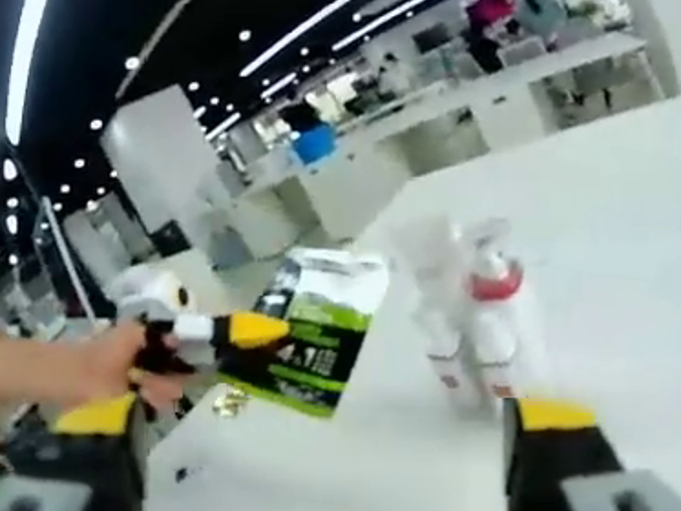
Using depth, how far is the bottles seen at 477,320 from the packet seen at 318,333? Reply in plain English.
Straight-line distance, the bottles seen at 477,320 to the packet seen at 318,333: 0.125 metres.
How far off is the packet seen at 318,333 from whoever took this picture? Answer in a sentence.
The packet seen at 318,333 sits 0.306 metres from the camera.
I'd like the distance from the camera to point 88,362. Answer in a sentence.
From the lens, point 88,362 is about 0.285 metres away.
Estimate the distance between the camera and the bottles seen at 477,320. Answer in a sentence.
The bottles seen at 477,320 appear at a camera distance of 0.267 metres.
I want to know how far point 230,354 is from point 577,159. Answer in a sentence.
The distance of point 230,354 from point 577,159 is about 0.721 metres.
